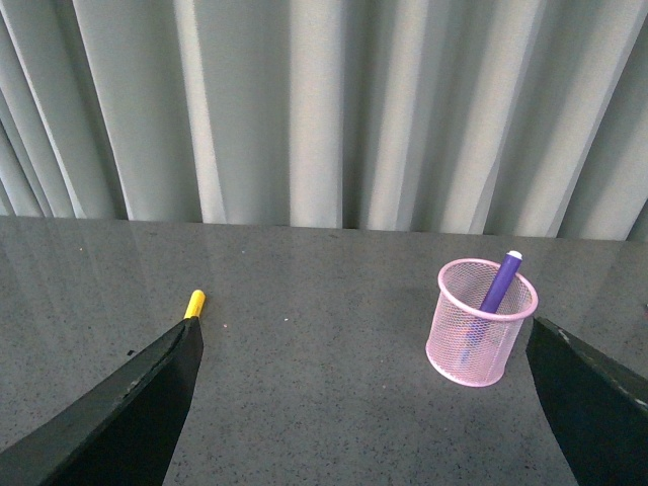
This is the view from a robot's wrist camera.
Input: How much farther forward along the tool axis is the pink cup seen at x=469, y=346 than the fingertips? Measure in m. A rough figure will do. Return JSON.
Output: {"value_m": 0.20}
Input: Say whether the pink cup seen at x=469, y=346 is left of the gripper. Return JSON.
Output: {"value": false}
